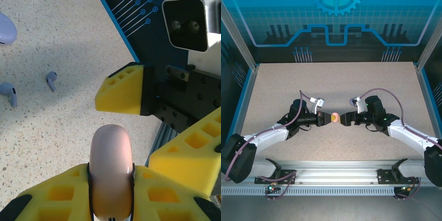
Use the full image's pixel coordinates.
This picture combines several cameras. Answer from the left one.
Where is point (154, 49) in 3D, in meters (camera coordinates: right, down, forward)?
(0.162, -0.226, 0.658)

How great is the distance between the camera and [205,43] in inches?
5.36

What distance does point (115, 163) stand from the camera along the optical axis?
0.076 meters

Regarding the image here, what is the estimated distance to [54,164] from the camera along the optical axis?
245mm

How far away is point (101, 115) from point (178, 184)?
0.303m

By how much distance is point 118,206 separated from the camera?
74 mm

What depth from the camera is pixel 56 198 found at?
0.070m

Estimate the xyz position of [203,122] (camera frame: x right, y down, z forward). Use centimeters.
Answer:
(5.7, 0.7, 10.9)

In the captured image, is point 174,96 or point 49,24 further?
point 49,24

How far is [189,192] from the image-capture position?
2.58 inches

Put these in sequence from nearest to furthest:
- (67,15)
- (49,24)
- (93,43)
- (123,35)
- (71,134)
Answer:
1. (71,134)
2. (49,24)
3. (67,15)
4. (93,43)
5. (123,35)

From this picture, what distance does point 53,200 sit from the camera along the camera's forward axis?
0.068m

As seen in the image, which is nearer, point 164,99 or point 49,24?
point 164,99

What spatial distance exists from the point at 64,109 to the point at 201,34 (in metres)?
0.227

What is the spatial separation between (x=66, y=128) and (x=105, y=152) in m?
0.220

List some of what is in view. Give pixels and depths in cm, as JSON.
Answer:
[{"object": "table", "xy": [45, 142], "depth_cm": 24.8}, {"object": "pink case", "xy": [110, 161], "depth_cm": 7.6}, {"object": "earbuds", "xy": [9, 92], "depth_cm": 22.6}]

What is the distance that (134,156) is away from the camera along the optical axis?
1.325 feet
